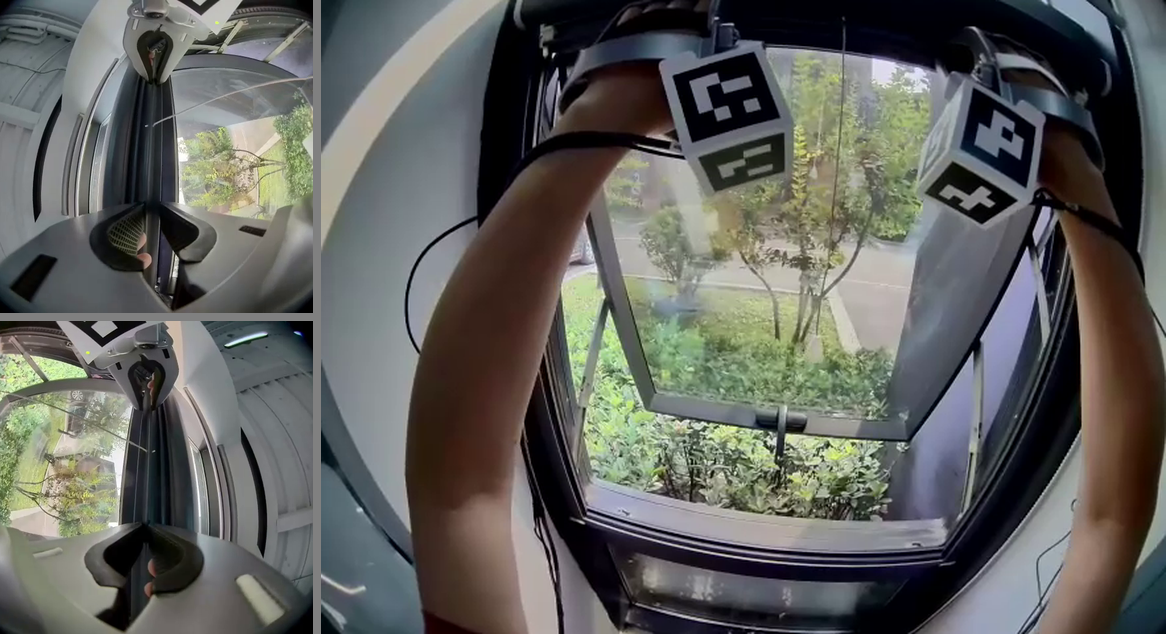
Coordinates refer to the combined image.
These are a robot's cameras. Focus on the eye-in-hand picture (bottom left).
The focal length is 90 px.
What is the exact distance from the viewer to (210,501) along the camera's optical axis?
681mm

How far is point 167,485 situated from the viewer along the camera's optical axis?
13.4 centimetres

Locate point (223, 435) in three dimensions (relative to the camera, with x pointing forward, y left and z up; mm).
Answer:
(572, -488, 297)

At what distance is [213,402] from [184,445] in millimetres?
442

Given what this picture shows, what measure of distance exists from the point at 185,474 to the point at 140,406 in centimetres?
14.3

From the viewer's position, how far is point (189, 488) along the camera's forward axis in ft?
0.426

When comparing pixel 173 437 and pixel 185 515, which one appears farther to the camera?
pixel 173 437

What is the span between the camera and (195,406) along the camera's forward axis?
0.257 meters

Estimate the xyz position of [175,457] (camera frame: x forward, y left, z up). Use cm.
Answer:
(13.8, -2.8, 3.0)

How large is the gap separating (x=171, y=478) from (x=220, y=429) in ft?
2.099

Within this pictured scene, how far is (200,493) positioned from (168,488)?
62.4 centimetres

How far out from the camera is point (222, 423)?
471mm

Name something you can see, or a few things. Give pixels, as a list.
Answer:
- ceiling light (247,339)

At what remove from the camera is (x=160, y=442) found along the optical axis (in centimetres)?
14.5

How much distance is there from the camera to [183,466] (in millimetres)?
135

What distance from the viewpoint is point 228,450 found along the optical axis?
2.126ft

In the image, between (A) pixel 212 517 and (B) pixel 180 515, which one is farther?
(A) pixel 212 517

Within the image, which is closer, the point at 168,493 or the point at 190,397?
the point at 168,493
